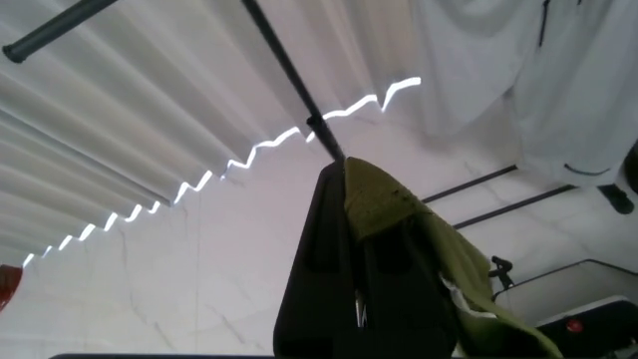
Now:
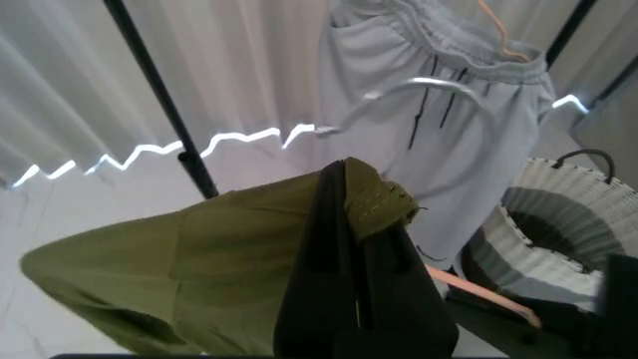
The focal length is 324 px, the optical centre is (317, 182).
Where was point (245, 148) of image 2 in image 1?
[346, 122]
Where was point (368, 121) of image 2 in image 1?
[481, 35]
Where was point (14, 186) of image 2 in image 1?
[175, 203]
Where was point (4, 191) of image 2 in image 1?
[169, 209]
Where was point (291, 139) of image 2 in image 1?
[388, 100]
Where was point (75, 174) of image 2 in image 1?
[213, 181]
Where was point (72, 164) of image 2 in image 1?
[209, 173]
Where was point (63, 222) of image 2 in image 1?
[215, 223]
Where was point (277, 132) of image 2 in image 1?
[373, 97]
